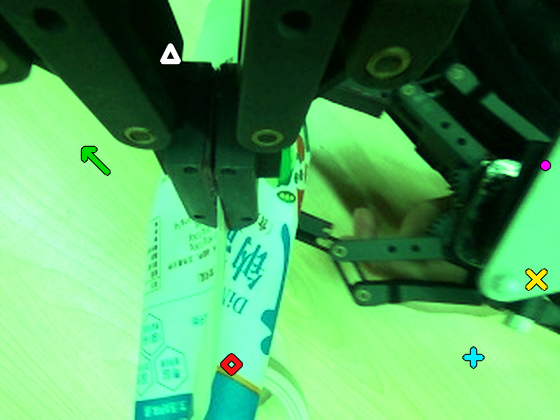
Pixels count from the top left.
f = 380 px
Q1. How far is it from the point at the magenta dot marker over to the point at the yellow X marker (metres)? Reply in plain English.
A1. About 0.034 meters apart.

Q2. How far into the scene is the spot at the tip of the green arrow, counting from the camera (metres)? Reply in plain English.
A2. 0.256 meters from the camera.

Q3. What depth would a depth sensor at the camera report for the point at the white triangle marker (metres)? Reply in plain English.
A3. Around 0.074 meters.

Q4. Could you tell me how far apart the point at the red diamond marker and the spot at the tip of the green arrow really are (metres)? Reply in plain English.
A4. Looks like 0.212 meters.

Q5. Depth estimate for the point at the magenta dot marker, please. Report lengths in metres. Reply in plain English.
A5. I'd say 0.119 meters.

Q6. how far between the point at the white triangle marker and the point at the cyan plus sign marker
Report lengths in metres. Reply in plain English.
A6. They're about 0.308 meters apart.

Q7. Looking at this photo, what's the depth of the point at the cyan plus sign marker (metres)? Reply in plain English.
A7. The camera is 0.291 meters from the point at the cyan plus sign marker.

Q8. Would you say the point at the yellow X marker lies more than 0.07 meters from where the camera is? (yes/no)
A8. Yes

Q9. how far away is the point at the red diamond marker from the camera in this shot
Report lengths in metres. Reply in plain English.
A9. It's roughly 0.105 meters from the lens.

